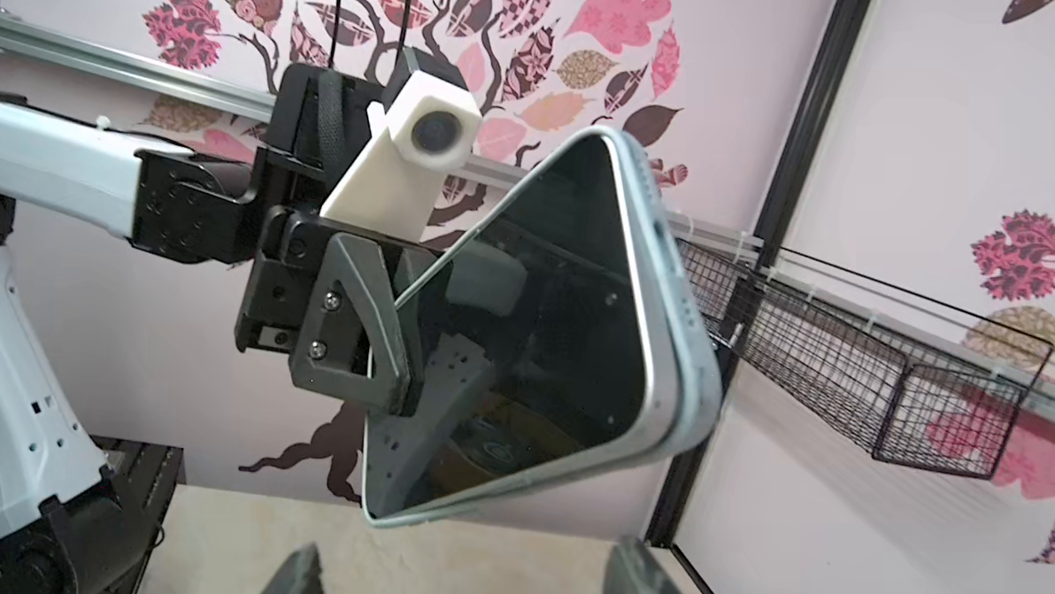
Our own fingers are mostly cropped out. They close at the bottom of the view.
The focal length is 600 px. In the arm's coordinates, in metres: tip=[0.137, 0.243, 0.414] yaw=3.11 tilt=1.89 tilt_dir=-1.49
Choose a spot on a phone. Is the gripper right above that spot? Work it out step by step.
Phone: at (550, 320)
Where the gripper would land: below the image
Offset right in the image ≈ 0.013 m
Offset up in the image ≈ 0.052 m
Image right, in the arm's axes = (cos(yaw), sin(yaw)) = (cos(3.11), sin(3.11)) = (-1.000, 0.032)
Image up, in the arm's axes = (-sin(yaw), cos(yaw)) = (-0.032, -1.000)
Move = offset right × image right + offset up × image up = 0.013 × (-1.000, 0.032) + 0.052 × (-0.032, -1.000) = (-0.015, -0.052) m
Target = tip + move = (0.137, 0.243) + (-0.015, -0.052) = (0.122, 0.191) m
Distance to move = √((-0.015)² + (-0.052)²) = 0.054 m
Lined up (within 0.02 m)? 0.054 ≥ 0.02, so no
